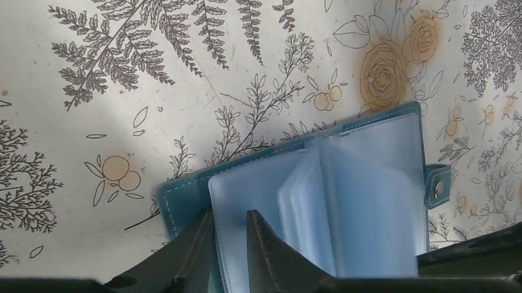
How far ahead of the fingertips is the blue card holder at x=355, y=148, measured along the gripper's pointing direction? I'd say 4.6 cm.
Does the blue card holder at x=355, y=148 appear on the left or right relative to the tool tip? My answer: right.
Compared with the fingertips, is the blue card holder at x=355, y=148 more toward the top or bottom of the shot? The blue card holder at x=355, y=148 is closer to the top edge than the fingertips.
